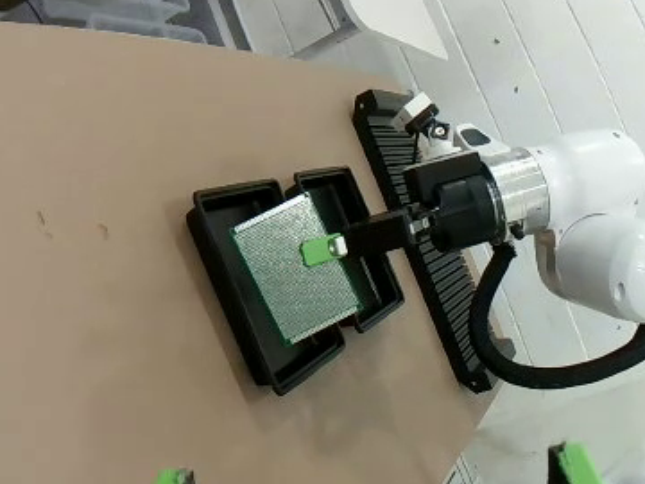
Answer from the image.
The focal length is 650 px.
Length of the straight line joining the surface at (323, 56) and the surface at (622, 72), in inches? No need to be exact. Around 42 inches.
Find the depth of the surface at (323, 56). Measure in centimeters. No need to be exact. Around 235 centimeters.
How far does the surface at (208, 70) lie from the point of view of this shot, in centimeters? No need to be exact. Around 68 centimeters.
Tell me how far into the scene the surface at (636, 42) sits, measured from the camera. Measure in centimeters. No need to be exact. Around 185 centimeters.
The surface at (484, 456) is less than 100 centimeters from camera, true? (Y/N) N.
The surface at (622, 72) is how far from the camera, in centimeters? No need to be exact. Around 189 centimeters.
